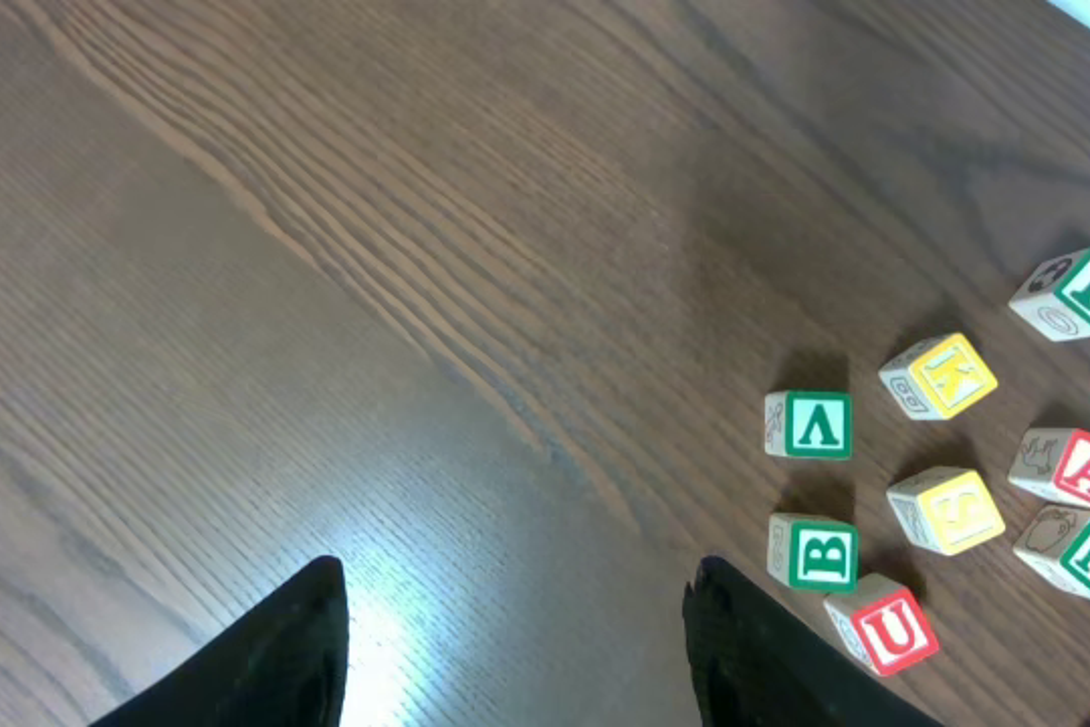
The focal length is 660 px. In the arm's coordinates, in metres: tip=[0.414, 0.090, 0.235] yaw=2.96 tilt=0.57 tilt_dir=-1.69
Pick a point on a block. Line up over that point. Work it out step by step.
Block: pixel (1082, 291)
Spot straight below the gripper: (528, 483)
Error right in the image ≈ 0.255 m
Error up in the image ≈ 0.091 m
Image right, in the arm's axes = (cos(yaw), sin(yaw)) = (cos(2.96), sin(2.96)) = (-0.984, 0.181)
Image up, in the arm's axes = (-sin(yaw), cos(yaw)) = (-0.181, -0.984)
Move = error right × image right + error up × image up = 0.255 × (-0.984, 0.181) + 0.091 × (-0.181, -0.984) = (-0.267, -0.043) m
New position = tip + move = (0.414, 0.090) + (-0.267, -0.043) = (0.147, 0.047) m
Length of the move = √((-0.267)² + (-0.043)²) = 0.270 m
Lined up before moving (within 0.02 m)? 0.270 ≥ 0.02, so no
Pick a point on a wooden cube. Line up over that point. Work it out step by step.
Wooden cube: pixel (943, 505)
Spot straight below the gripper: (528, 483)
Error right in the image ≈ 0.188 m
Error up in the image ≈ -0.007 m
Image right, in the arm's axes = (cos(yaw), sin(yaw)) = (cos(2.96), sin(2.96)) = (-0.984, 0.181)
Image up, in the arm's axes = (-sin(yaw), cos(yaw)) = (-0.181, -0.984)
Move = error right × image right + error up × image up = 0.188 × (-0.984, 0.181) + (-0.007) × (-0.181, -0.984) = (-0.184, 0.041) m
New position = tip + move = (0.414, 0.090) + (-0.184, 0.041) = (0.230, 0.131) m
Length of the move = √((-0.184)² + 0.041²) = 0.189 m
Lined up before moving (within 0.02 m)? 0.189 ≥ 0.02, so no
